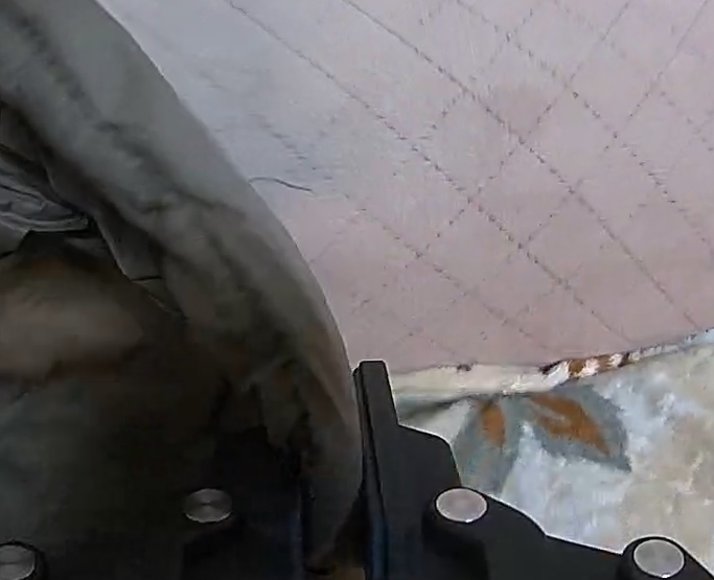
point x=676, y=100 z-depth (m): 0.299
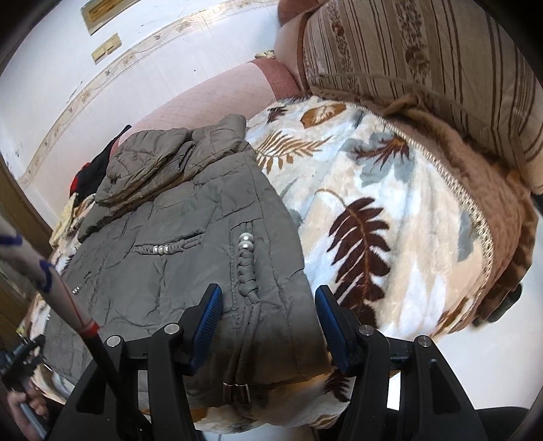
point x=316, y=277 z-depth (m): 0.162
